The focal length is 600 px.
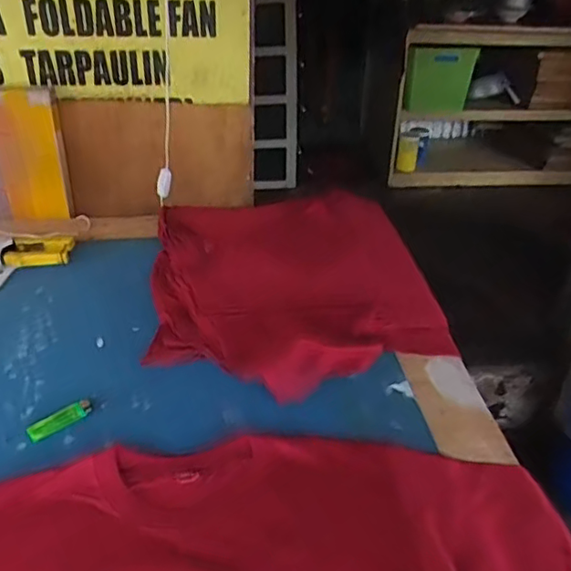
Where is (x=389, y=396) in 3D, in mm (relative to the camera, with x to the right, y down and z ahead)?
(136, 144, 771)

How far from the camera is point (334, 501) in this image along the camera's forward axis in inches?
24.85

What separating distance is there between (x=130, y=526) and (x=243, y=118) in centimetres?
82.2

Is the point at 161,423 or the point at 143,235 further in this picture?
the point at 143,235

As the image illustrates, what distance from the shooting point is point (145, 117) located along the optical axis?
116.5cm

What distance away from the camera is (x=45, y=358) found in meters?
0.82

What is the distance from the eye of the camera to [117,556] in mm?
581

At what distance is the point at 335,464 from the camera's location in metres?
0.67

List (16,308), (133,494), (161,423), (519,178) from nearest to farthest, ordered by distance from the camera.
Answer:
1. (133,494)
2. (161,423)
3. (16,308)
4. (519,178)

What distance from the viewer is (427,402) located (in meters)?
0.76

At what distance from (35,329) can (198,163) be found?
511mm

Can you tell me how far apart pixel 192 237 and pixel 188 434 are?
40.1cm

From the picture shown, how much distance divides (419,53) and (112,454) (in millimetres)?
1821

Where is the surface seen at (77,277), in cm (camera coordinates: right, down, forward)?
(-34.1, -1.3, 98.1)

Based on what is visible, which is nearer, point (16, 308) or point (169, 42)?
point (16, 308)

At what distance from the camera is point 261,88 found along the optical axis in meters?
2.26

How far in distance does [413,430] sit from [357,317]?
0.20m

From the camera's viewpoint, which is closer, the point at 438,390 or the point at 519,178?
the point at 438,390

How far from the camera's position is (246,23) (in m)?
1.09

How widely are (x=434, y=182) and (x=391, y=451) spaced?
6.399ft

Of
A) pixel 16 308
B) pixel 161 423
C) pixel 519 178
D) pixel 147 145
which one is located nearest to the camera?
pixel 161 423

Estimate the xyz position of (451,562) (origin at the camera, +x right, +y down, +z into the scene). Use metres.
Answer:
(0.161, 0.269, 0.572)

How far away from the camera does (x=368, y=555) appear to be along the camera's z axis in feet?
1.90
